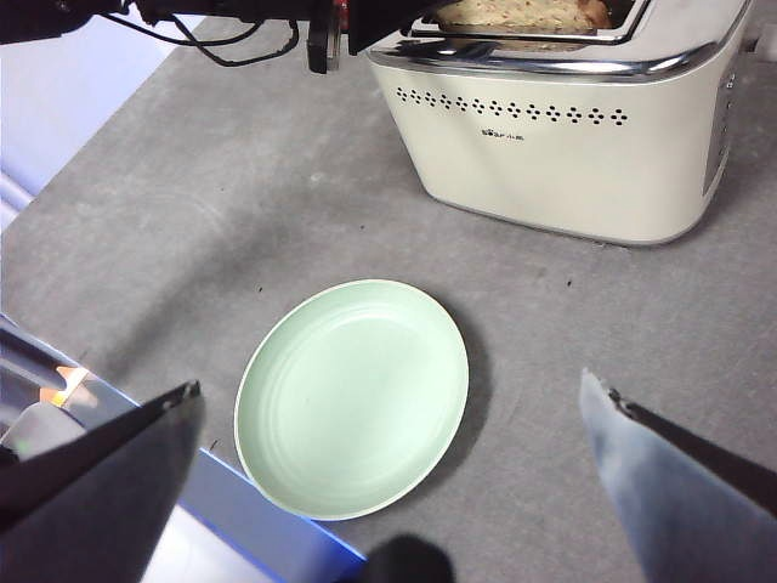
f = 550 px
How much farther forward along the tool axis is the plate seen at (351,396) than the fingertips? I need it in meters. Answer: ~0.270 metres
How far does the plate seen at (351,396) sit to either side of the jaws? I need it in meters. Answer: Left: 0.038 metres
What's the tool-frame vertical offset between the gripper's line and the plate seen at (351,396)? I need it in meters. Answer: Down: 0.171 metres
